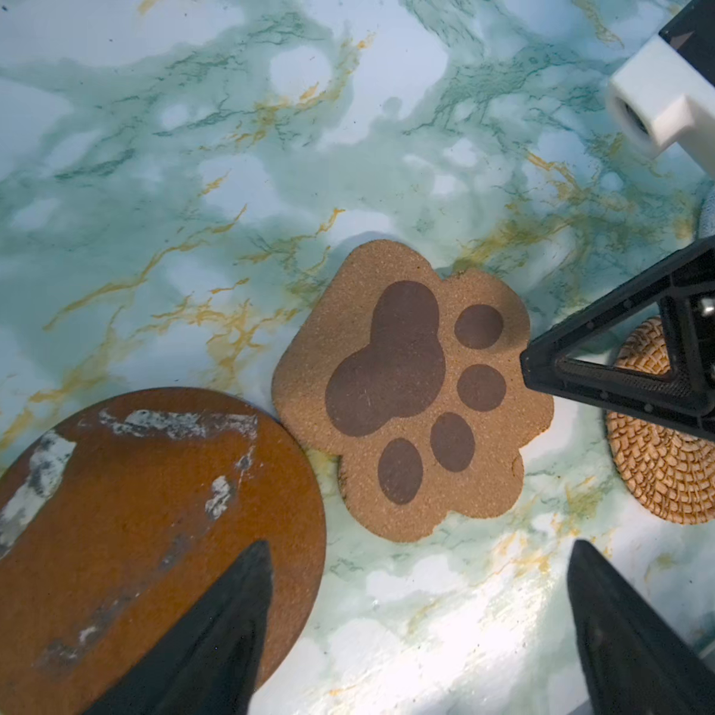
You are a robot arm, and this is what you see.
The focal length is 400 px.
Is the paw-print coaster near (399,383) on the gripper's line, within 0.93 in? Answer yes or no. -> yes
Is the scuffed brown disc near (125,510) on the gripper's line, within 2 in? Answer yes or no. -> no
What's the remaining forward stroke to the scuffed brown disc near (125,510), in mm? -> 35 mm
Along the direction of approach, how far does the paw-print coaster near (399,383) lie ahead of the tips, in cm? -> 8.4 cm
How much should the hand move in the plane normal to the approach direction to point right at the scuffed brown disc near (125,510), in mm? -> left by 97 mm; down by 23 mm
